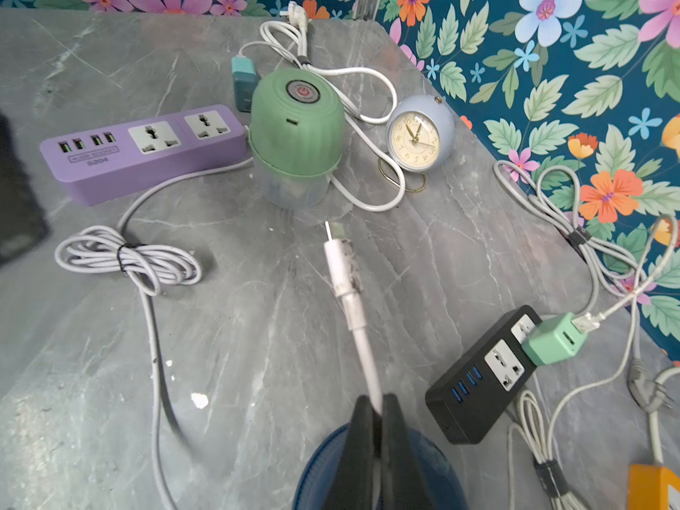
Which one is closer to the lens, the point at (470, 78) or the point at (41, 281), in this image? point at (41, 281)
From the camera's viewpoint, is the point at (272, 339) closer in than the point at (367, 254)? Yes.
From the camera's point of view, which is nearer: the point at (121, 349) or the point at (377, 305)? point at (121, 349)
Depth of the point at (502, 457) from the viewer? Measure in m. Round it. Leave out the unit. 0.26
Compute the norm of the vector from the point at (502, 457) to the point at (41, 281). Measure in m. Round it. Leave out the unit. 0.41
